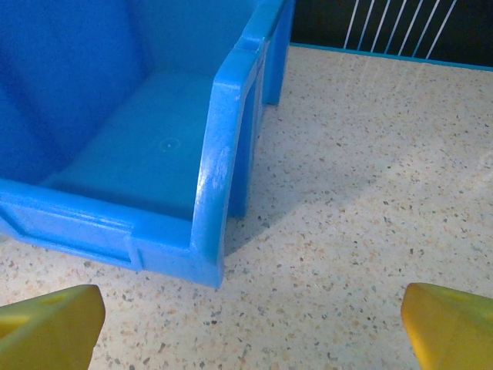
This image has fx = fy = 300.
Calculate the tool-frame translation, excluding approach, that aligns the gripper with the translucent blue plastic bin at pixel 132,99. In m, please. Go 0.108m to the left and 0.023m up.
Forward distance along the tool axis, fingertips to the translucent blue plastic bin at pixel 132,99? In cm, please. Roughly 21.6cm.
